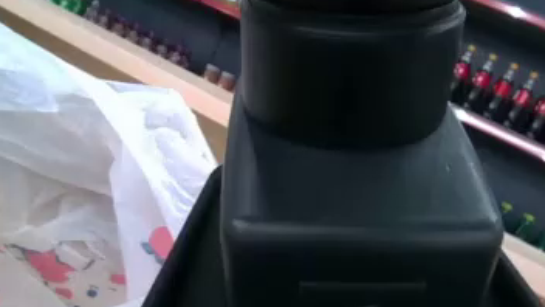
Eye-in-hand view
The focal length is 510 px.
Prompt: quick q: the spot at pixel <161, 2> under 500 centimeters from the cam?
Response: yes

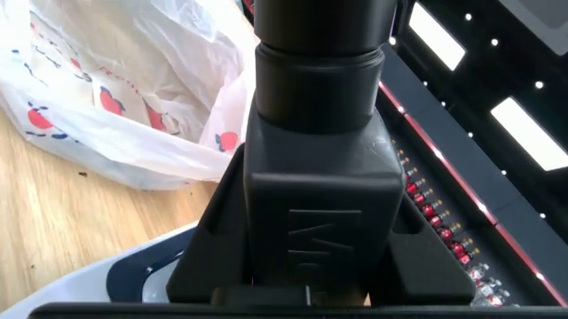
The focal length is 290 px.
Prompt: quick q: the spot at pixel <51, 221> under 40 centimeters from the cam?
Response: yes

